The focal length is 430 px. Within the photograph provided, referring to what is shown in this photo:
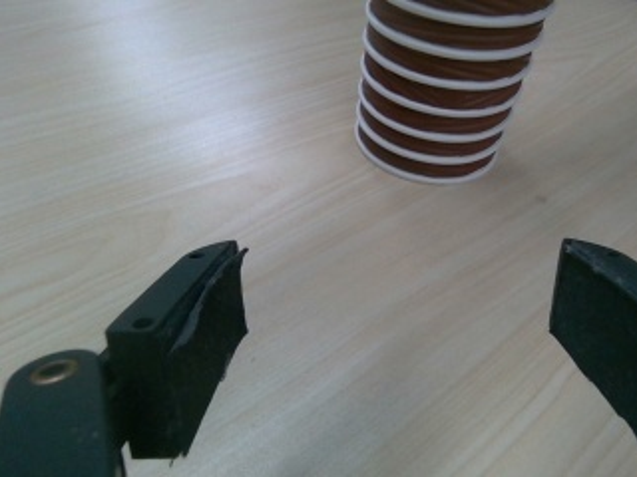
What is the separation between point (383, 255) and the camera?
0.20m

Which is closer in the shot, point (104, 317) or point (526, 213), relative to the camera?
point (104, 317)

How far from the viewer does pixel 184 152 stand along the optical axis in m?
0.25

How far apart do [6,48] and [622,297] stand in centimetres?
40.1

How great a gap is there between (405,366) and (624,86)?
1.023 feet

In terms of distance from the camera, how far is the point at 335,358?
16.6 cm

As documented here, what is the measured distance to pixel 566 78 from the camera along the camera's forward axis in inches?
12.80

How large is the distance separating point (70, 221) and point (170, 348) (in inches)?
6.84

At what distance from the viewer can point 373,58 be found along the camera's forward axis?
209 millimetres

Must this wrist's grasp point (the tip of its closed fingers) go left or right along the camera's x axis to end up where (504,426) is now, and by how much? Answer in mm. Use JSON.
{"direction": "right", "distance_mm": 47}

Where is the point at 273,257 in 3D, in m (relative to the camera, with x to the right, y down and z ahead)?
(-0.020, 0.009, 0.200)

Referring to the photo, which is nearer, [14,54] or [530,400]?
[530,400]

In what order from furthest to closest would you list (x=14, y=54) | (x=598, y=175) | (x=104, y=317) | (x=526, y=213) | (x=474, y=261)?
(x=14, y=54), (x=598, y=175), (x=526, y=213), (x=474, y=261), (x=104, y=317)

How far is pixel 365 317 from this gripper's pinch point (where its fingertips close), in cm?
7.2

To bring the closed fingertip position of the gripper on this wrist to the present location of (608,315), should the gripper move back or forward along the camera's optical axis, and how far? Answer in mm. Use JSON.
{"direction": "back", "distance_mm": 35}

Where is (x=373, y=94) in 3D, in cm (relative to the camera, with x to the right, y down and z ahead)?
(2.9, -7.5, 22.2)

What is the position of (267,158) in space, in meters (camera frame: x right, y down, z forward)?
(-0.028, -0.046, 0.248)

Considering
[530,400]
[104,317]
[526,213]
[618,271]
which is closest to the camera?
[618,271]

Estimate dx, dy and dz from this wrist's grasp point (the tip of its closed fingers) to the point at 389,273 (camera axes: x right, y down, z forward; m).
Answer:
(0.012, 0.009, 0.083)

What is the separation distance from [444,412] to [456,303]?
1.93 inches

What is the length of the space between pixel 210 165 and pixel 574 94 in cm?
27.1

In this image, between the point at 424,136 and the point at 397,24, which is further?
the point at 424,136

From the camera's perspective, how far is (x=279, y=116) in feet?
0.91

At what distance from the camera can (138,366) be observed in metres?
0.07

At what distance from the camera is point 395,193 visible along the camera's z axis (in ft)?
0.76

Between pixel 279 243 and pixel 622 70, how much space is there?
1.103 feet

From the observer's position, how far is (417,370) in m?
0.16
